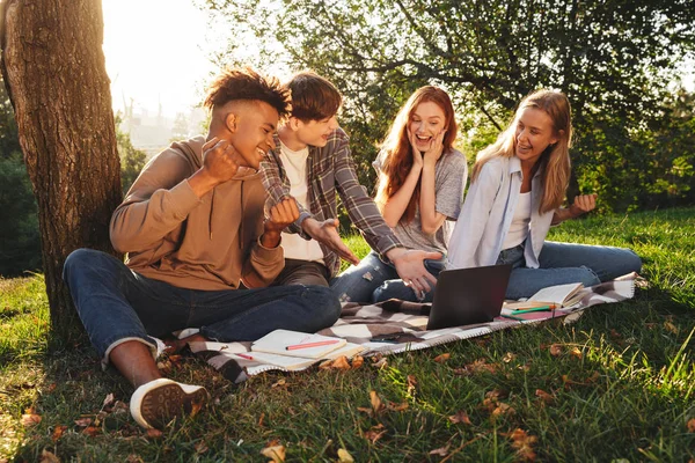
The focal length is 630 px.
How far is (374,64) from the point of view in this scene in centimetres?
1207

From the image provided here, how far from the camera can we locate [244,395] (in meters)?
2.50

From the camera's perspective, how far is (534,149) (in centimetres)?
435

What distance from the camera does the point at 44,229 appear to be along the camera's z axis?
353cm

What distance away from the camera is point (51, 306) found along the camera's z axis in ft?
11.9

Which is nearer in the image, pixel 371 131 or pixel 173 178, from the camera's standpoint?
pixel 173 178

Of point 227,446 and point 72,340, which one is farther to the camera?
point 72,340

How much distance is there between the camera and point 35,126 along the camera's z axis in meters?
3.43

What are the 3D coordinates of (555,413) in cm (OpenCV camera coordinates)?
(68, 59, 203)

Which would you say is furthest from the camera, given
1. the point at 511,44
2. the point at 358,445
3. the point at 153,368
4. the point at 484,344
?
the point at 511,44

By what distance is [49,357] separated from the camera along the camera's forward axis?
10.9 feet

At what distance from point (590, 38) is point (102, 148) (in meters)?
9.64

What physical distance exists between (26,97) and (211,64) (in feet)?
34.3

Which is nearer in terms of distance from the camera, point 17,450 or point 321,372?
point 17,450

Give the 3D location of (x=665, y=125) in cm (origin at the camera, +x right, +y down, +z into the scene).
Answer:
(621, -207, 1221)

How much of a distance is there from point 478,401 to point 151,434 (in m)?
1.14

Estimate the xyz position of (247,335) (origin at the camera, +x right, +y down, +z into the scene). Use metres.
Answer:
(-0.52, 0.54, 3.26)

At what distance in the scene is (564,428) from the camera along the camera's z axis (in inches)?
75.1

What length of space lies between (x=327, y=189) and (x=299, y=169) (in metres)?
0.23

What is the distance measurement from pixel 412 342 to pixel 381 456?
1206 mm

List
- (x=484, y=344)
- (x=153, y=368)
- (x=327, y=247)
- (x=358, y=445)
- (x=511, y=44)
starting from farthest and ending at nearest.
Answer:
(x=511, y=44) → (x=327, y=247) → (x=484, y=344) → (x=153, y=368) → (x=358, y=445)

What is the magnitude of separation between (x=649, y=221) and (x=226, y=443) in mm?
7162

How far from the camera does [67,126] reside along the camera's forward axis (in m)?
3.46
